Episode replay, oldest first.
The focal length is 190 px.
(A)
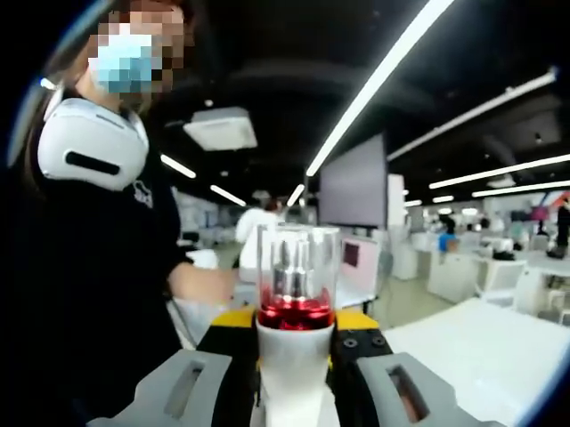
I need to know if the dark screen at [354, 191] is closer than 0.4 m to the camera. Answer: no
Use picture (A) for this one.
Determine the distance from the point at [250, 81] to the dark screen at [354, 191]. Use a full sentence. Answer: The point at [250, 81] and the dark screen at [354, 191] sit about 2.02 m from each other.
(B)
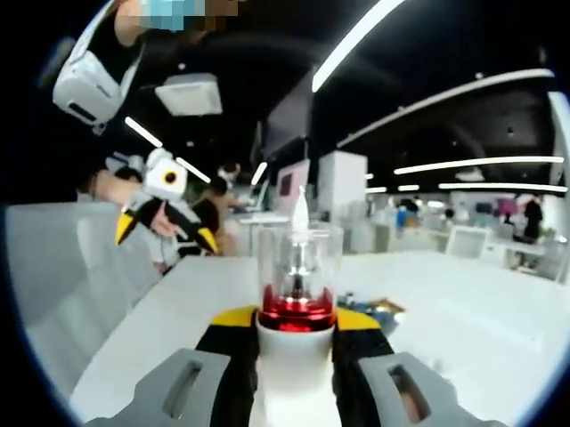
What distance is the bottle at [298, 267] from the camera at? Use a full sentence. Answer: From the viewpoint of this photo, the bottle at [298, 267] is 0.08 m away.
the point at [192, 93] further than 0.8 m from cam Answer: yes
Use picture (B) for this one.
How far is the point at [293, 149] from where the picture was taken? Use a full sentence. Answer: The estimated depth of the point at [293, 149] from the camera is 0.78 m.
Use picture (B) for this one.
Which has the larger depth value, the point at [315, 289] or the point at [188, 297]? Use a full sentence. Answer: Of the two, the point at [315, 289] and the point at [188, 297], the farther is the point at [188, 297].
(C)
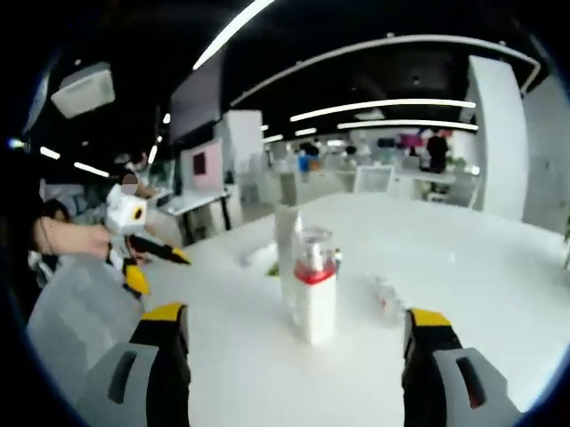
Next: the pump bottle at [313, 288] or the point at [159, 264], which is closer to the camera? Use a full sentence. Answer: Weighing the pump bottle at [313, 288] against the point at [159, 264] for camera distance, the nearer is the pump bottle at [313, 288].
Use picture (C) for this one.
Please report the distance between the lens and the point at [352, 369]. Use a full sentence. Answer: Seen from the camera, the point at [352, 369] lies at a depth of 0.18 m.
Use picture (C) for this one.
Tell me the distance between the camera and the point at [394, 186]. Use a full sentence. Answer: The camera's distance to the point at [394, 186] comes out to 2.11 m.
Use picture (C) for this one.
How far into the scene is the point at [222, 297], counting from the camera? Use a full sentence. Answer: The point at [222, 297] lies at roughly 0.34 m from the camera.
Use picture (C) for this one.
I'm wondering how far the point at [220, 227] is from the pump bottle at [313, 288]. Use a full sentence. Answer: Between the pump bottle at [313, 288] and the point at [220, 227], the distance is 2.11 m.
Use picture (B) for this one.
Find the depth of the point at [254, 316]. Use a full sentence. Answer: The point at [254, 316] lies at roughly 0.09 m from the camera.
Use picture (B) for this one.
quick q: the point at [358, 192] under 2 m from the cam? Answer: no
